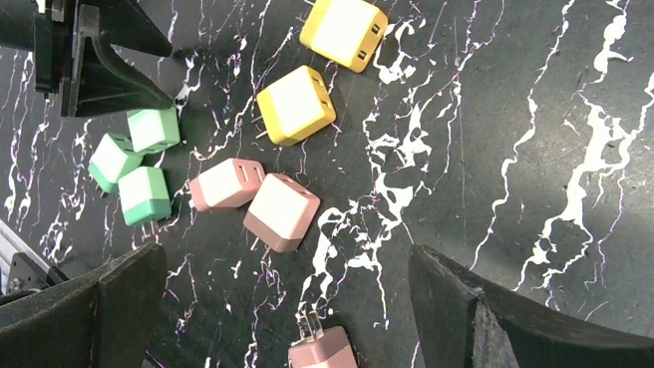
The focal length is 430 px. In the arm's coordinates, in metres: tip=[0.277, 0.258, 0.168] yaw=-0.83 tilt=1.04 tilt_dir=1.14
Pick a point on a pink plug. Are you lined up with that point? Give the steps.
Pink plug: at (225, 186)
Where the gripper would land if it went straight down: (424, 235)
Error right in the picture ~ -0.130 m
Error up in the picture ~ 0.035 m
Picture right, in the arm's axes = (cos(yaw), sin(yaw)) = (cos(-0.83), sin(-0.83)) = (0.675, -0.738)
Picture up, in the arm's axes = (-sin(yaw), cos(yaw)) = (0.738, 0.675)
Move = error right * picture right + error up * picture up = -0.130 * (0.675, -0.738) + 0.035 * (0.738, 0.675) = (-0.062, 0.120) m
Goal = tip + move = (0.277, 0.258) + (-0.062, 0.120) = (0.215, 0.378) m
Distance to move = sqrt((-0.062)**2 + 0.120**2) = 0.135 m
Lined up (within 0.02 m)? 0.135 >= 0.02, so no
